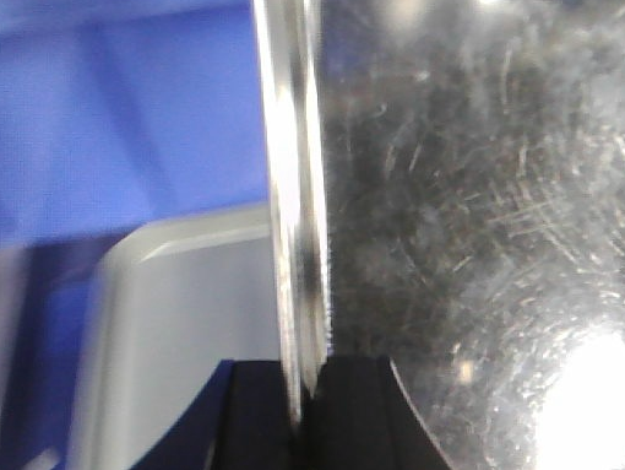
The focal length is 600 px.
the scratched silver tray @ column 503, row 200 camera range: 16 cm
pixel column 329, row 58 camera range: 16 cm
pixel column 471, row 345 camera range: 15 cm
pixel column 115, row 222 camera range: 37 cm
